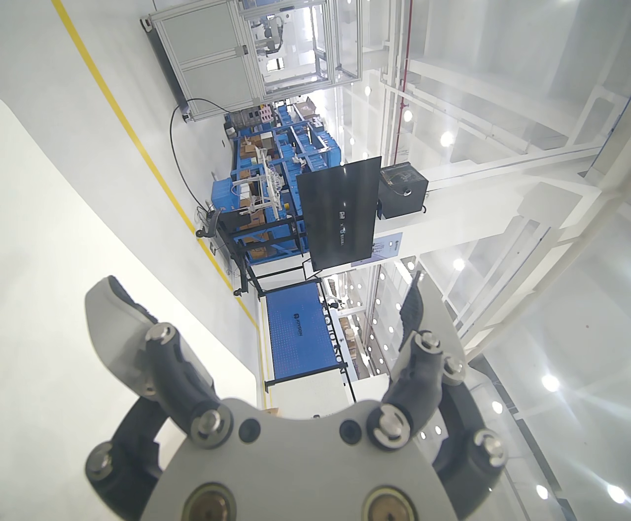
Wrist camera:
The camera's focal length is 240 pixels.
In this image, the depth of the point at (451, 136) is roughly 438 centimetres.
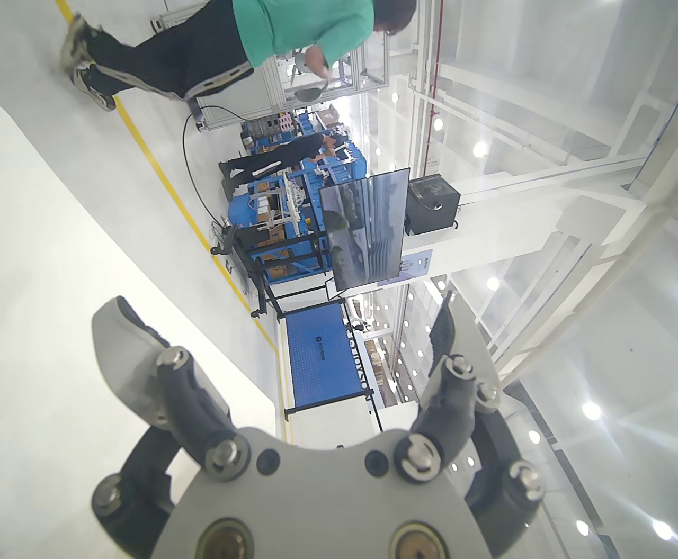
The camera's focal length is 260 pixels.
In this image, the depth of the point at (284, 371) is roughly 357 centimetres.
